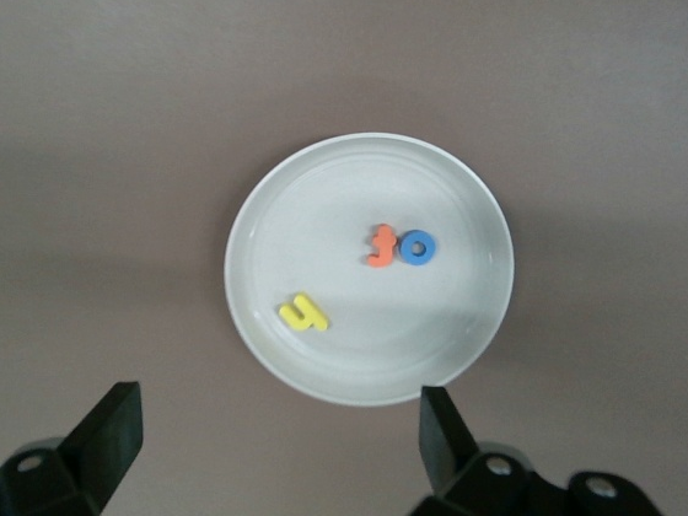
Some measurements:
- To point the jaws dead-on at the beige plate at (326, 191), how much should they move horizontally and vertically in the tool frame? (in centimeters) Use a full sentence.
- To point right at the beige plate, I need to shift 1.9 cm to the right and 6.2 cm up.
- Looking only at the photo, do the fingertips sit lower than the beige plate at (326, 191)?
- Yes.
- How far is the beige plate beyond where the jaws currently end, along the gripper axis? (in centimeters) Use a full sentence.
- Ignoring sideways offset, the beige plate is ahead of the fingertips along the approach axis by 17.9 cm.
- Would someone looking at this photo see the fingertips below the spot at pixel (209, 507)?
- No.
